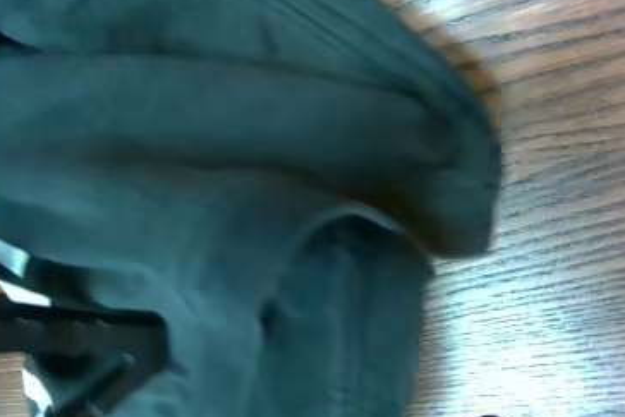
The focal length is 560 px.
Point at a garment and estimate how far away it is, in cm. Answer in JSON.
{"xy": [203, 132], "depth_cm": 19.0}
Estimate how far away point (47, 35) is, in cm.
20.1
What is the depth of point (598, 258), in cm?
17.2
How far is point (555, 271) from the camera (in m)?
0.178
